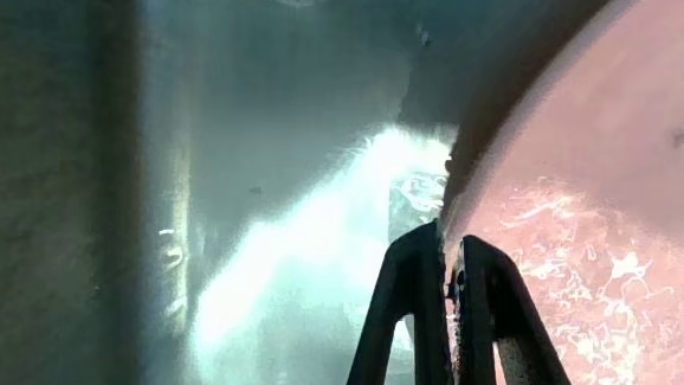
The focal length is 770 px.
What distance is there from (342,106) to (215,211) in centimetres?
3.5

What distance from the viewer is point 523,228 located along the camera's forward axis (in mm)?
145

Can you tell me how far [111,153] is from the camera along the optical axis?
0.486 ft

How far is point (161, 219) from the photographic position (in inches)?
6.40

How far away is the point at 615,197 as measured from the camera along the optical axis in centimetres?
14.3

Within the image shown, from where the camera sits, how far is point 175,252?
167 millimetres

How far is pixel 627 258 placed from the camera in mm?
147

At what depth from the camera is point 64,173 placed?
135mm

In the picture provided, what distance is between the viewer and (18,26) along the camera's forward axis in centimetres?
11.7

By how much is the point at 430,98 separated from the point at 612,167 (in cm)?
3.7

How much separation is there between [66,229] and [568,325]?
9.7 centimetres

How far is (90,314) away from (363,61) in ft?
0.241

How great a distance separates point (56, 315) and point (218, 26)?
61 millimetres

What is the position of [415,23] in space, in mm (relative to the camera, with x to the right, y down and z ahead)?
(14, -31, 146)

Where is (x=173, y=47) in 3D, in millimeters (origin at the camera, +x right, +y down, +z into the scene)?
(-31, -26, 147)

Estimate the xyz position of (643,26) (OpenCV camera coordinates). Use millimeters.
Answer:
(51, -27, 131)

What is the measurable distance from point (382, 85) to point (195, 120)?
37 millimetres

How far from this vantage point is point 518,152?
14.1 centimetres
